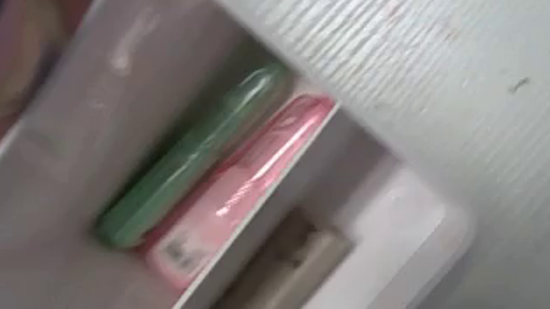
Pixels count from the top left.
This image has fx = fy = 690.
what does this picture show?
a blurry, tilted view of a pale divided bin holding a long green item, a shiny pink one and a grey-brown one, on a light ribbed surface.
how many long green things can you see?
there's just one long green thing.
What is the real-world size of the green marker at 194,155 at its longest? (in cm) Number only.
8.4
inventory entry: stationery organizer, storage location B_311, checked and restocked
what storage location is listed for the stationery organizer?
location B_311
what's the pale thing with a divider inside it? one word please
bin
